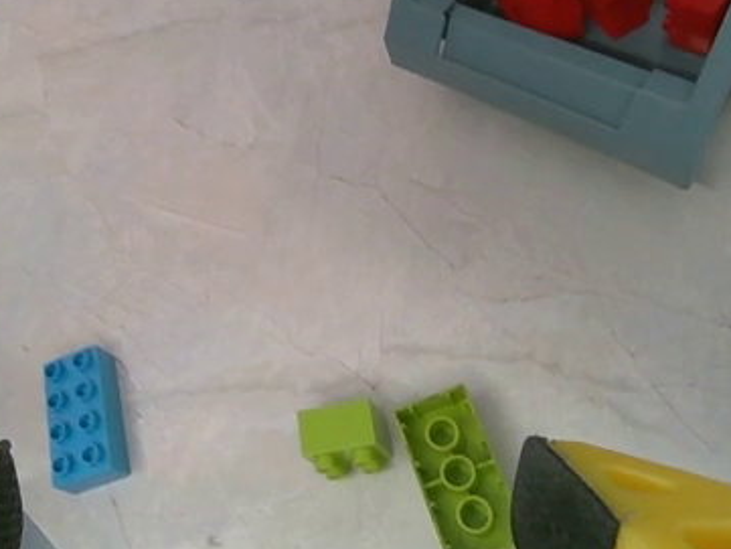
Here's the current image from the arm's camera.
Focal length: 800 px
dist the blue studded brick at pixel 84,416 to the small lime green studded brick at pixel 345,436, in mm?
around 134 millimeters
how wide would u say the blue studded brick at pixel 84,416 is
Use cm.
around 3.7 centimeters
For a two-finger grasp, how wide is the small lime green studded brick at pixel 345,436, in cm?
around 3.5 centimeters
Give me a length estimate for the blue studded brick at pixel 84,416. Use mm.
around 66 millimeters
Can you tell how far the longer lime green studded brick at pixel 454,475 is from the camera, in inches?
around 12.3 inches
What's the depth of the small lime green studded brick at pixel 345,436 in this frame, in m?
around 0.320 meters
